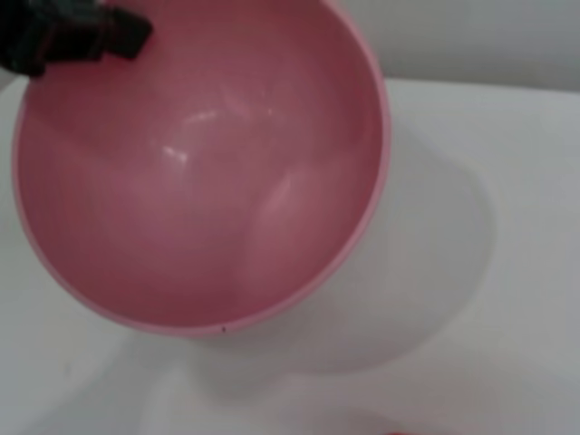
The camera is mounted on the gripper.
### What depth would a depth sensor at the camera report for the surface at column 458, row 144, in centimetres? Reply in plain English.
I'd say 37.7 cm.

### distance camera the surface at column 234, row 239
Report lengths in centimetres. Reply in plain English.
It's 33.0 cm away.

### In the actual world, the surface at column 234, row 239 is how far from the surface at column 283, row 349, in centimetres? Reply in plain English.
About 7.1 cm, straight-line.

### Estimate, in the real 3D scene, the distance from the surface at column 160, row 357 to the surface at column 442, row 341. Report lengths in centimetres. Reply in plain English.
Looks like 16.9 cm.

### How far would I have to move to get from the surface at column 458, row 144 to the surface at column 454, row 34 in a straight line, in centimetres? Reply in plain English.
Estimated: 9.2 cm.

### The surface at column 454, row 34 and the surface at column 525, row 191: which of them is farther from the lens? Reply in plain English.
That would be the surface at column 454, row 34.

